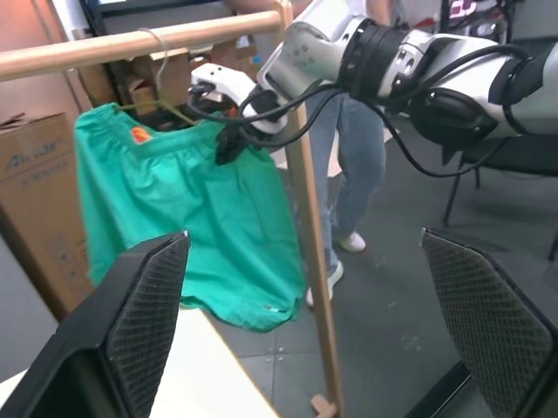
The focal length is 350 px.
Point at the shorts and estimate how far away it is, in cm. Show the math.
Location: (200, 226)
Opposite edges: (79, 196), (298, 239)
Span in pixels = √((298 - 79)² + (239 - 196)²) = 223 px
Real span ≈ 28.9 cm
Distance = focal length × real span / span in pixels = 350 × 28.9 / 223 = 45.4 cm
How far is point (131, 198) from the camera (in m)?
0.435
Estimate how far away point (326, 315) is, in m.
0.747
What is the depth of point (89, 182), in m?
0.423
